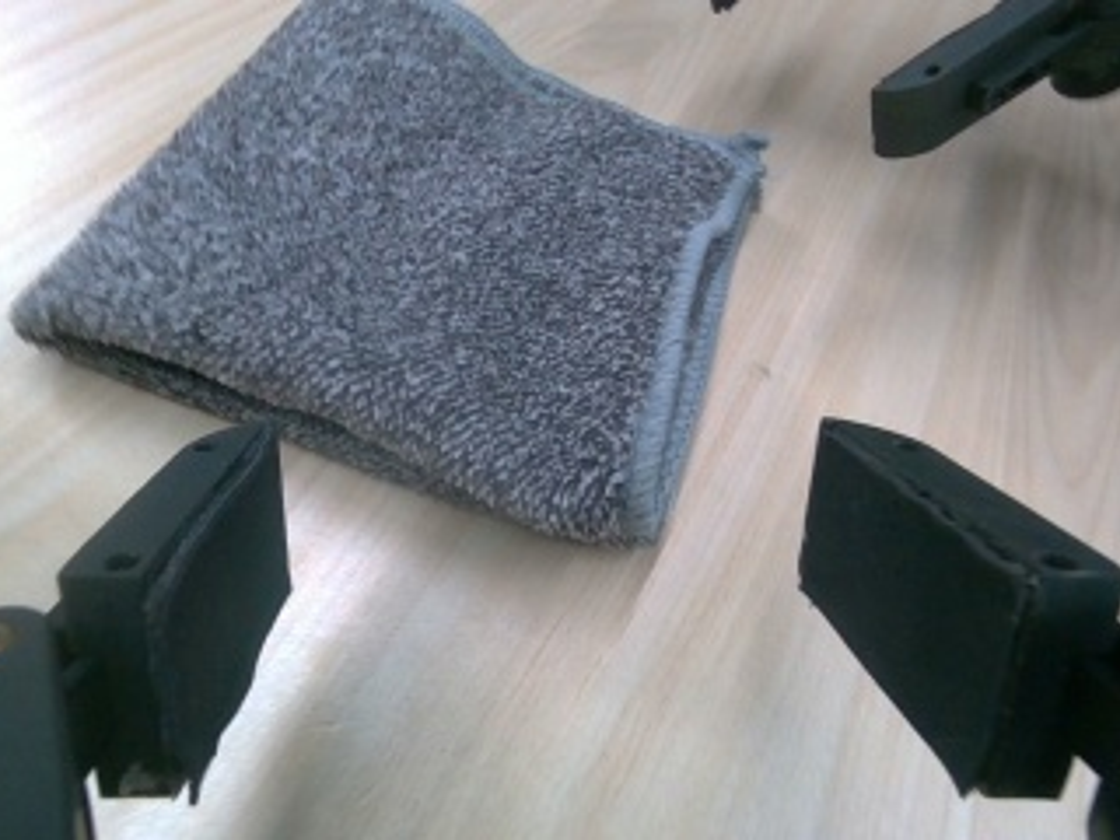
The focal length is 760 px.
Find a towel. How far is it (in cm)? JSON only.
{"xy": [428, 246], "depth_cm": 16.8}
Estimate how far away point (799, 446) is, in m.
0.185
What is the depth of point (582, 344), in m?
0.156
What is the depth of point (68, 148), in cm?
20.1
